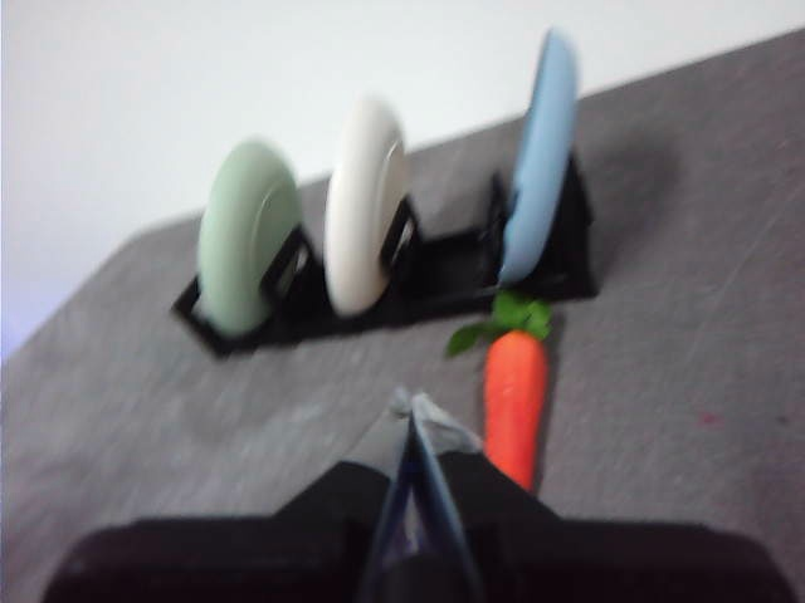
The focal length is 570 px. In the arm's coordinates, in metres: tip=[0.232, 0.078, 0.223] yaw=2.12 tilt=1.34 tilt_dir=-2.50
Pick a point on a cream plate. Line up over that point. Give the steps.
Cream plate: at (365, 201)
Spot straight below the gripper: below the picture
Offset right in the picture: about -0.066 m
Offset up in the picture: about 0.297 m
Picture right, in the arm's axes = (cos(yaw), sin(yaw)) = (cos(2.12), sin(2.12)) = (-0.522, 0.853)
Picture up, in the arm's axes = (-sin(yaw), cos(yaw)) = (-0.853, -0.522)
Move = offset right * picture right + offset up * picture up = -0.066 * (-0.522, 0.853) + 0.297 * (-0.853, -0.522) = (-0.219, -0.211) m
Target = tip + move = (0.232, 0.078) + (-0.219, -0.211) = (0.013, -0.133) m
Length of the move = sqrt((-0.219)^2 + (-0.211)^2) = 0.304 m
Lined up already (within 0.02 m)? 0.304 >= 0.02, so no
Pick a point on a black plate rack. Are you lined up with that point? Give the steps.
Black plate rack: at (415, 283)
Spot straight below the gripper: below the picture
Offset right in the picture: about -0.069 m
Offset up in the picture: about 0.359 m
Picture right, in the arm's axes = (cos(yaw), sin(yaw)) = (cos(2.12), sin(2.12)) = (-0.522, 0.853)
Picture up, in the arm's axes = (-sin(yaw), cos(yaw)) = (-0.853, -0.522)
Move = offset right * picture right + offset up * picture up = -0.069 * (-0.522, 0.853) + 0.359 * (-0.853, -0.522) = (-0.270, -0.246) m
Target = tip + move = (0.232, 0.078) + (-0.270, -0.246) = (-0.038, -0.168) m
Length of the move = sqrt((-0.270)^2 + (-0.246)^2) = 0.365 m
Lined up (within 0.02 m)? 0.365 >= 0.02, so no
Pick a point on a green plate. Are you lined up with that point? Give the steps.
Green plate: at (249, 234)
Spot straight below the gripper: below the picture
Offset right in the picture: about -0.183 m
Offset up in the picture: about 0.342 m
Picture right, in the arm's axes = (cos(yaw), sin(yaw)) = (cos(2.12), sin(2.12)) = (-0.522, 0.853)
Picture up, in the arm's axes = (-sin(yaw), cos(yaw)) = (-0.853, -0.522)
Move = offset right * picture right + offset up * picture up = -0.183 * (-0.522, 0.853) + 0.342 * (-0.853, -0.522) = (-0.196, -0.335) m
Target = tip + move = (0.232, 0.078) + (-0.196, -0.335) = (0.036, -0.257) m
Length of the move = sqrt((-0.196)^2 + (-0.335)^2) = 0.388 m
Lined up (within 0.02 m)? 0.388 >= 0.02, so no
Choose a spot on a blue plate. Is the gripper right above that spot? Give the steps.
Blue plate: at (538, 151)
Spot straight below the gripper: below the picture
Offset right in the picture: about 0.063 m
Offset up in the picture: about 0.264 m
Picture right, in the arm's axes = (cos(yaw), sin(yaw)) = (cos(2.12), sin(2.12)) = (-0.522, 0.853)
Picture up, in the arm's axes = (-sin(yaw), cos(yaw)) = (-0.853, -0.522)
Move = offset right * picture right + offset up * picture up = 0.063 * (-0.522, 0.853) + 0.264 * (-0.853, -0.522) = (-0.258, -0.084) m
Target = tip + move = (0.232, 0.078) + (-0.258, -0.084) = (-0.026, -0.006) m
Length of the move = sqrt((-0.258)^2 + (-0.084)^2) = 0.271 m
Lined up (within 0.02 m)? 0.271 >= 0.02, so no
